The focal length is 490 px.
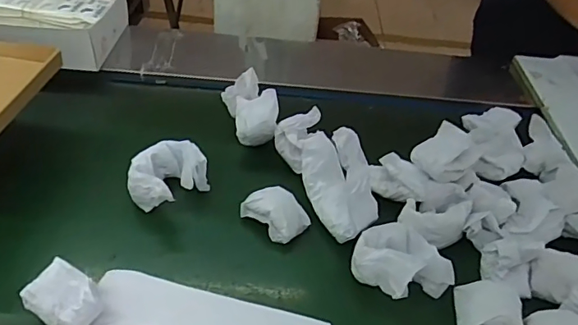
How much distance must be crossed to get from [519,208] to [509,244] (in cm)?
15.3

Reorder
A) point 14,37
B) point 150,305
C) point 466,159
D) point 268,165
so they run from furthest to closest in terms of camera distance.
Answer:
point 14,37
point 268,165
point 466,159
point 150,305

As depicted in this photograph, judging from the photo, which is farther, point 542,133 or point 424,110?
point 424,110

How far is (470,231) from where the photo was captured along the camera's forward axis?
0.82 m

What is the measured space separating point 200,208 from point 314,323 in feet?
0.96

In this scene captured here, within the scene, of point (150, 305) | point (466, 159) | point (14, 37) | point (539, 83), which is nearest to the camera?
point (150, 305)

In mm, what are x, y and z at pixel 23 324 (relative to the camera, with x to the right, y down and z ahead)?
(-365, 223, 674)

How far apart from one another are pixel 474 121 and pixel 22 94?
900mm

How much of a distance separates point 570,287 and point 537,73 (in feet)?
2.43

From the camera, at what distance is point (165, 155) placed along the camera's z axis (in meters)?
0.89

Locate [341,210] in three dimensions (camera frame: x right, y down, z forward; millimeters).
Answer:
(92, 83, 850)

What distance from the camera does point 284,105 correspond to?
117.8 centimetres

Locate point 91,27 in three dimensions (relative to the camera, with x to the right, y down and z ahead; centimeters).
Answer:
(-44.2, -30.2, 109.6)

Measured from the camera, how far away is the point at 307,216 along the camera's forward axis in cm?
85.6

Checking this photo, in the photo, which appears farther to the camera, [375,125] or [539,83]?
[539,83]

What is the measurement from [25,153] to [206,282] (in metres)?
0.52

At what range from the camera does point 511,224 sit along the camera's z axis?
2.752ft

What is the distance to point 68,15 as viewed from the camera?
3.767 feet

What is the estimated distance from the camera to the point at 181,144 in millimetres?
895

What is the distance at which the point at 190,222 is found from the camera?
847 mm

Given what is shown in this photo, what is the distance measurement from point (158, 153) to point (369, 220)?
39.3 centimetres

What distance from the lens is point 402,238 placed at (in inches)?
31.17

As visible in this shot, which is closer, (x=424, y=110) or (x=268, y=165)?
(x=268, y=165)
